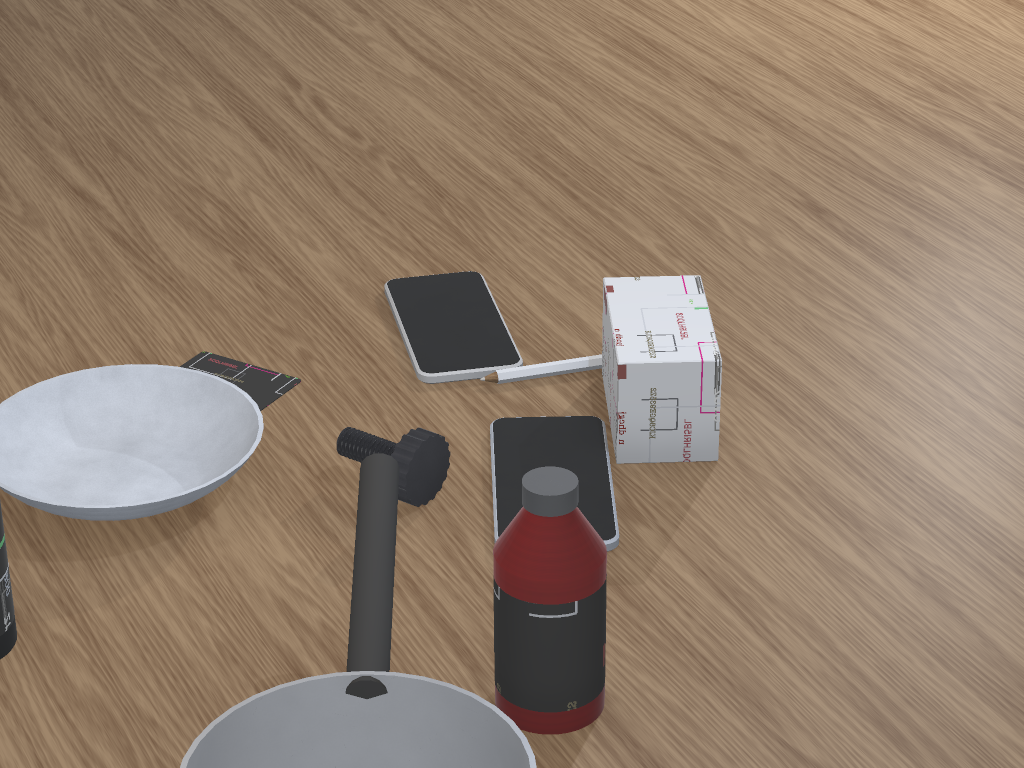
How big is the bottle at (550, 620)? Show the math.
Real span ≈ 15.1 cm
Endpoints: (550, 466), (550, 734)
Apparent span = 734 - 466 = 268 px
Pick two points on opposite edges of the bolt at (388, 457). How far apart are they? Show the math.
Real span ≈ 7.4 cm
Endpoints: (337, 440), (446, 476)
Apparent span = √((446 - 337)² + (476 - 440)²) = 115 px
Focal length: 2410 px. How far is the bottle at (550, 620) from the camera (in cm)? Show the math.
Depth = focal length × real span / apparent span = 2410 × 15.1 / 268 = 135.8 cm
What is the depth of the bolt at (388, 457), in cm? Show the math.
Depth = focal length × real span / apparent span = 2410 × 7.4 / 115 = 155.1 cm
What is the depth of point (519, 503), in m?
1.513
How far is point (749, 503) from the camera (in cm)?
152.7
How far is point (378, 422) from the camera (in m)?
1.621
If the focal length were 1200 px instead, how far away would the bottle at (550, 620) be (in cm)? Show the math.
Depth = focal length × real span / apparent span = 1200 × 15.1 / 268 = 67.6 cm
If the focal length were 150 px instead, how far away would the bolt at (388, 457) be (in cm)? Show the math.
Depth = focal length × real span / apparent span = 150 × 7.4 / 115 = 9.7 cm
